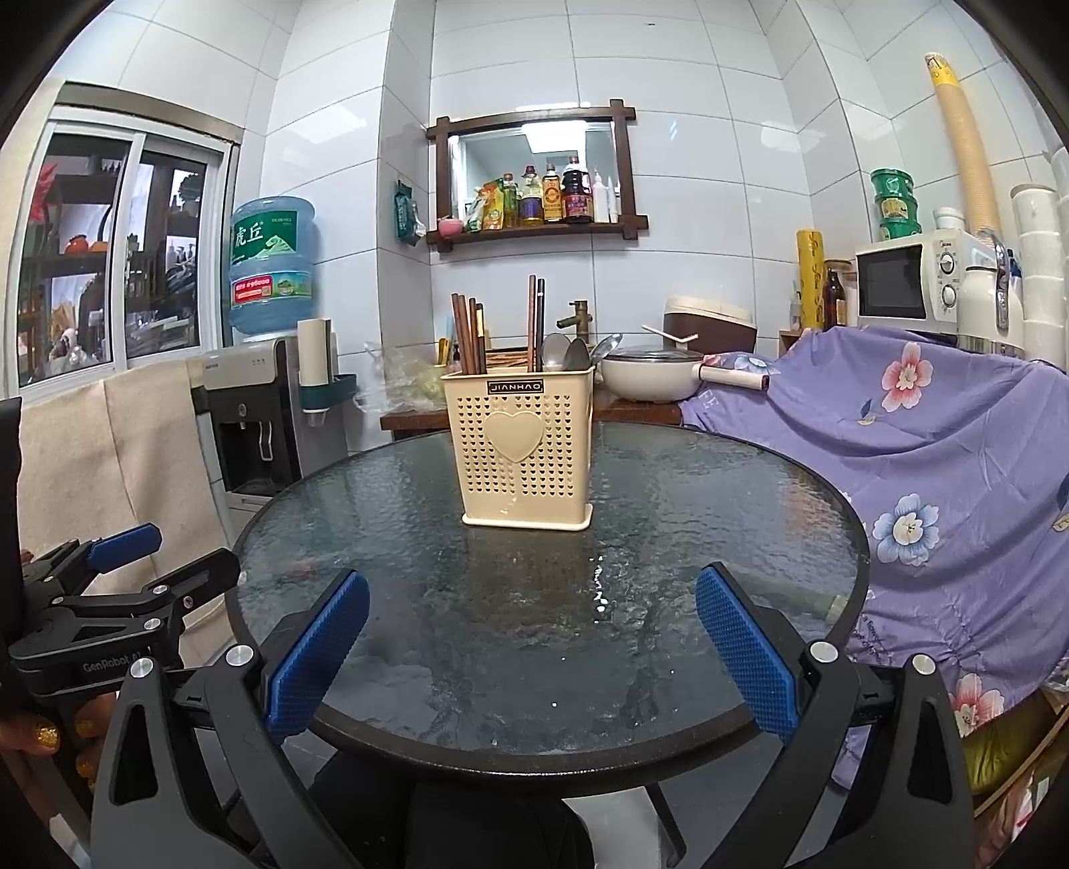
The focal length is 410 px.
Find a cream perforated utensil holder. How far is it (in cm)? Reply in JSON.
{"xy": [523, 452], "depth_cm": 38.5}
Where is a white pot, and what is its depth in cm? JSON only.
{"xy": [652, 382], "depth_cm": 96.5}
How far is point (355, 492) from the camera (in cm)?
53.3
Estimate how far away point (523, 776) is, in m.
0.150
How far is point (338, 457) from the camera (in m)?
1.132
